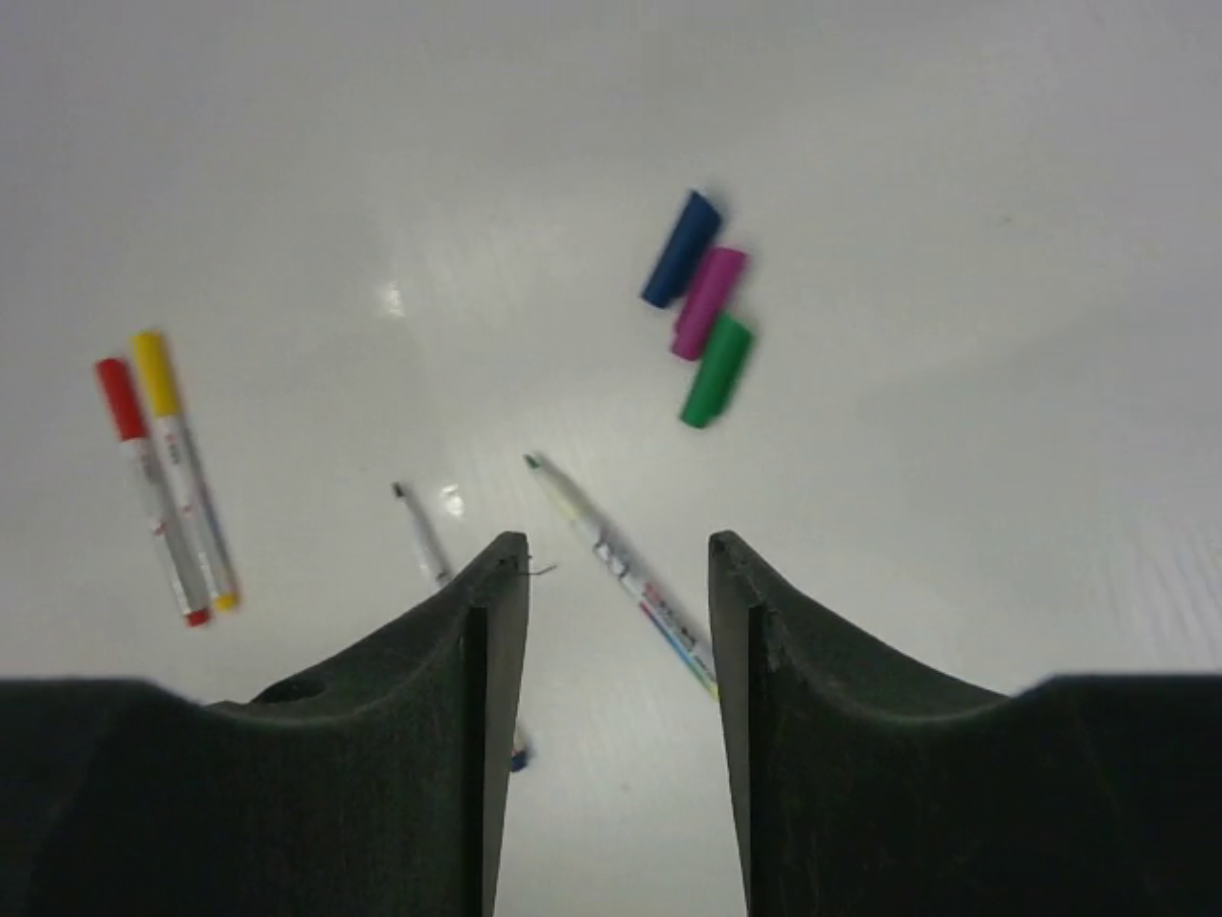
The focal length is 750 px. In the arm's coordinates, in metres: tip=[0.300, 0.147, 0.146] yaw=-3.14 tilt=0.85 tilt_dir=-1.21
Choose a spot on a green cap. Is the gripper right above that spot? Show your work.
Green cap: at (728, 348)
Where the gripper would land: (756, 471)
Gap right in the image ~ -0.008 m
Gap up in the image ~ 0.044 m
Image right, in the arm's axes = (cos(yaw), sin(yaw)) = (cos(-3.14), sin(-3.14)) = (-1.000, -0.002)
Image up, in the arm's axes = (-sin(yaw), cos(yaw)) = (0.002, -1.000)
Move = gap right * image right + gap up * image up = -0.008 * (-1.000, -0.002) + 0.044 * (0.002, -1.000) = (0.008, -0.044) m
Target = tip + move = (0.300, 0.147) + (0.008, -0.044) = (0.308, 0.103) m
Length of the move = sqrt(0.008**2 + (-0.044)**2) = 0.045 m
Lined up (within 0.02 m)? 0.045 >= 0.02, so no
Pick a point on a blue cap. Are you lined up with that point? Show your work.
Blue cap: at (694, 234)
Where the gripper would land: (756, 471)
Gap right in the image ~ -0.021 m
Gap up in the image ~ 0.084 m
Image right, in the arm's axes = (cos(yaw), sin(yaw)) = (cos(-3.14), sin(-3.14)) = (-1.000, -0.002)
Image up, in the arm's axes = (-sin(yaw), cos(yaw)) = (0.002, -1.000)
Move = gap right * image right + gap up * image up = -0.021 * (-1.000, -0.002) + 0.084 * (0.002, -1.000) = (0.021, -0.084) m
Target = tip + move = (0.300, 0.147) + (0.021, -0.084) = (0.321, 0.063) m
Length of the move = sqrt(0.021**2 + (-0.084)**2) = 0.087 m
Lined up (within 0.02 m)? 0.087 >= 0.02, so no
